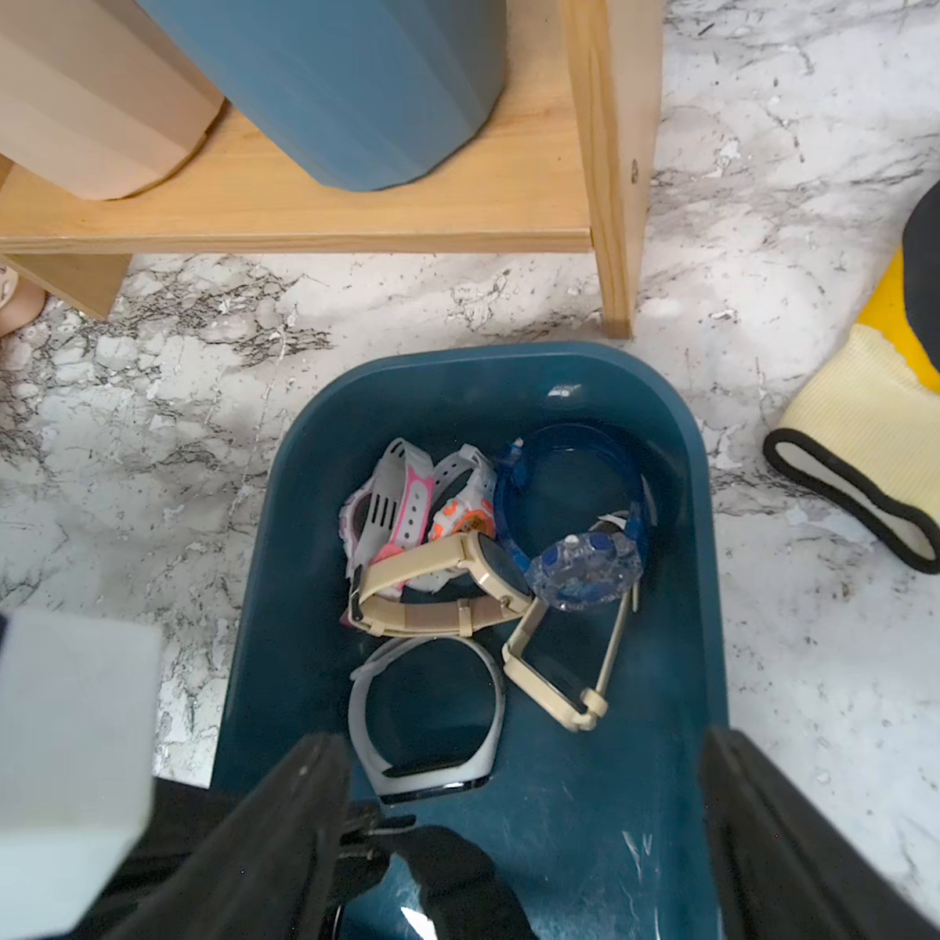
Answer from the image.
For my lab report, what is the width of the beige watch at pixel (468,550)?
Roughly 3.8cm
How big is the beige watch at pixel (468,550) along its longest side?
Roughly 6.8cm
